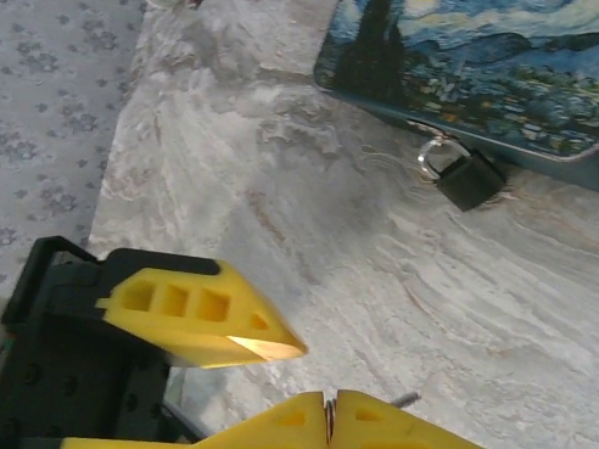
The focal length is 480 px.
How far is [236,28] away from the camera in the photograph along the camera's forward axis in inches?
19.24

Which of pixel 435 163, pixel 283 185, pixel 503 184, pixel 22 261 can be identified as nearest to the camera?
pixel 503 184

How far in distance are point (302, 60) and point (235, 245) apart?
0.570 ft

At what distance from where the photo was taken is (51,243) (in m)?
0.18

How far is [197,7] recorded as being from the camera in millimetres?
547

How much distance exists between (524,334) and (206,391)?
0.29m

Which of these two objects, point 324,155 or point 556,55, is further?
point 324,155

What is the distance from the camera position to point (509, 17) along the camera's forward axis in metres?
0.21

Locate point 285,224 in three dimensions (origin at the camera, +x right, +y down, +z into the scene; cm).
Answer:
(-1.1, 0.0, 39.7)

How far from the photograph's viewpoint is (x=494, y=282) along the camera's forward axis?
0.27 m

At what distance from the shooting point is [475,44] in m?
0.22

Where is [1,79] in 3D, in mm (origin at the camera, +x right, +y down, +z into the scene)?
(-358, -174, 593)

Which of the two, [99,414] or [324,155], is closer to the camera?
[99,414]

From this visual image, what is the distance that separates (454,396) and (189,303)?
0.20 m

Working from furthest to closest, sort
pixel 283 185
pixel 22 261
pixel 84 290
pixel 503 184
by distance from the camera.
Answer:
pixel 22 261, pixel 283 185, pixel 503 184, pixel 84 290

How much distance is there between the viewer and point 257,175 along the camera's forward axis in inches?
16.99

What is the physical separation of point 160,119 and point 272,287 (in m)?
0.28

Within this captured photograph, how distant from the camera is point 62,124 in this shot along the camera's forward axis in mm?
649

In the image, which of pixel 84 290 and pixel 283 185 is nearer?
pixel 84 290

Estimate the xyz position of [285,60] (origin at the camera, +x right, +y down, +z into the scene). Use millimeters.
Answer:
(-12, -147, 430)

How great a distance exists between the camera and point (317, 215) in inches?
14.74

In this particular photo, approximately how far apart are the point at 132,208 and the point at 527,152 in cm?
48.7

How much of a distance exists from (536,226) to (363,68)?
0.430 ft
